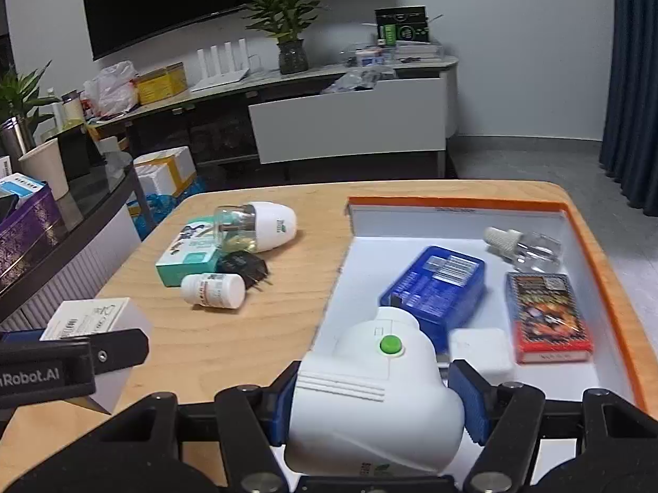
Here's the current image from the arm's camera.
For a 5 centimeters opening, is the small white bottle near [199, 289] narrow enough?
yes
